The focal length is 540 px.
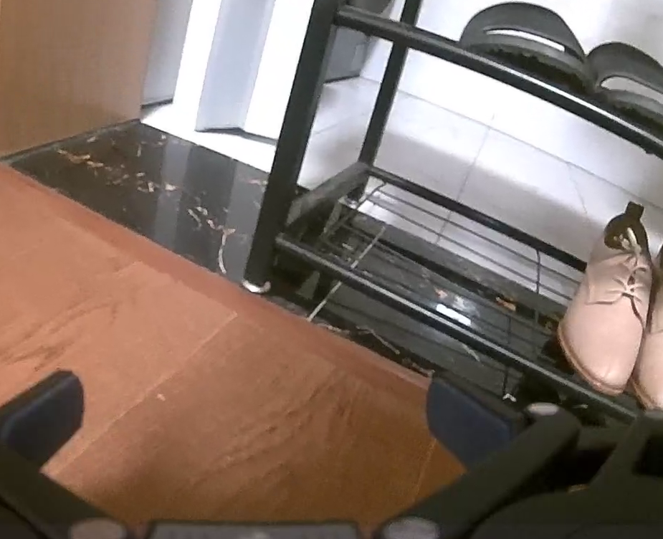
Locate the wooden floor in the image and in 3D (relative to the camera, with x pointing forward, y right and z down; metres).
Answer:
(173, 358), at (0.376, -0.115, 0.066)

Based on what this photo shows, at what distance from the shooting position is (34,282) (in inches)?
15.45

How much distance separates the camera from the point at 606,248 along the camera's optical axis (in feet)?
1.70

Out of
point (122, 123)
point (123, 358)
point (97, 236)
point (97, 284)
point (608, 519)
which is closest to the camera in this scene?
point (608, 519)

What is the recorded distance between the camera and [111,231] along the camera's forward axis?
0.49 metres

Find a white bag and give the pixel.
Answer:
(252,28)

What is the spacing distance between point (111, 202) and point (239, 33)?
0.36 meters

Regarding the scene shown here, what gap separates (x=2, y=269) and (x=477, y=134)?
1346 millimetres

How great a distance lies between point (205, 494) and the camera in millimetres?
289

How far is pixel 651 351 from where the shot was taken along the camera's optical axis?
0.44 m

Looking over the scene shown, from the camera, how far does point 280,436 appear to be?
347 mm

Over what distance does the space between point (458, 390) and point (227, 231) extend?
0.47 meters

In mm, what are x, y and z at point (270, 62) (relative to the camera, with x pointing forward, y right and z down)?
(773, -88, -318)

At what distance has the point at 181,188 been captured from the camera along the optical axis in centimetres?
62.6

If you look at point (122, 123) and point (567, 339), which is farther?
point (122, 123)

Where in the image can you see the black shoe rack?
(396, 42)

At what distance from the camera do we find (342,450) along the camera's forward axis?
0.35 meters

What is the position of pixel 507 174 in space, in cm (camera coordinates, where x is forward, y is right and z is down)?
(119.3, 41.8, -21.7)

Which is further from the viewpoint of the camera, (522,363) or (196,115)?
(196,115)

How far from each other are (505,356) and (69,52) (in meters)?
0.61
